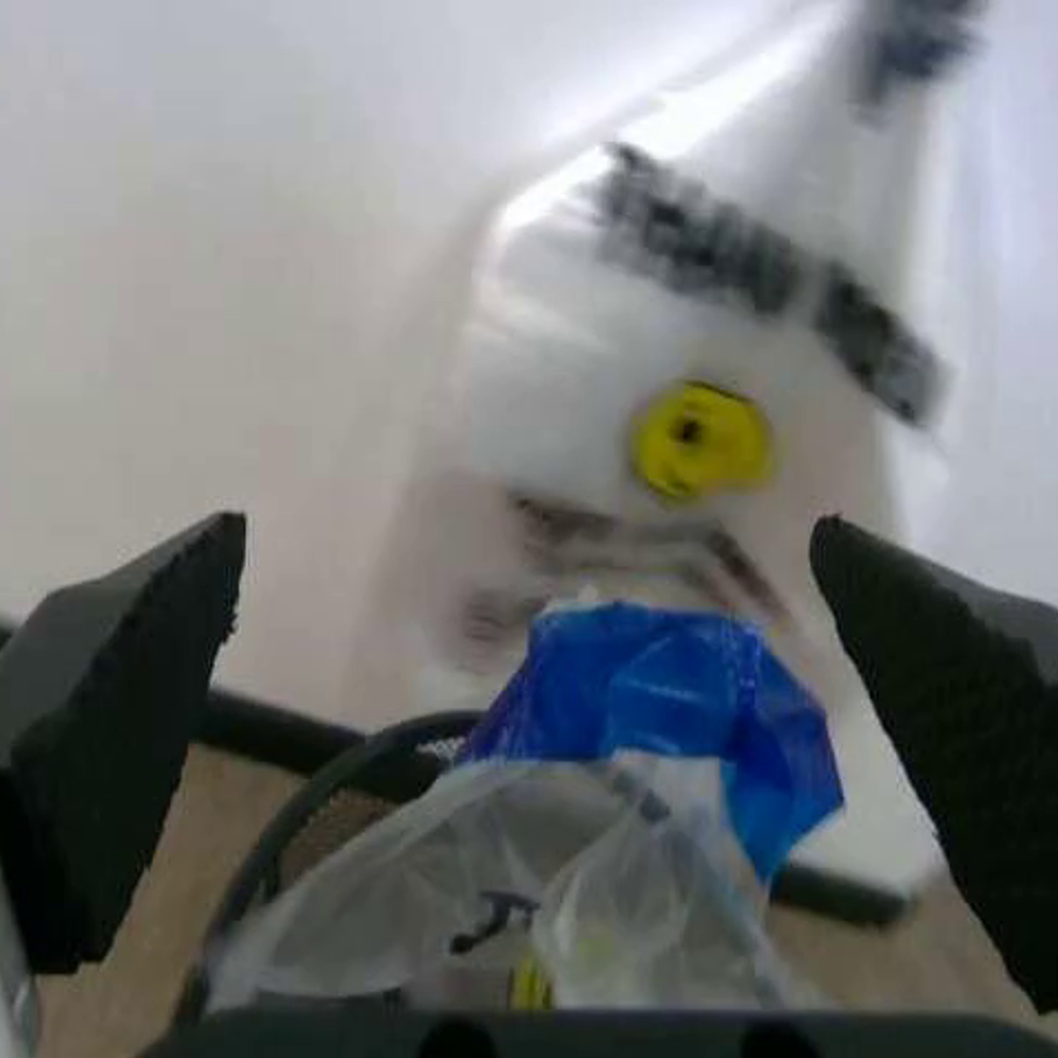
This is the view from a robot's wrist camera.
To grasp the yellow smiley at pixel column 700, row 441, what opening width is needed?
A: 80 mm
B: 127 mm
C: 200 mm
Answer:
A
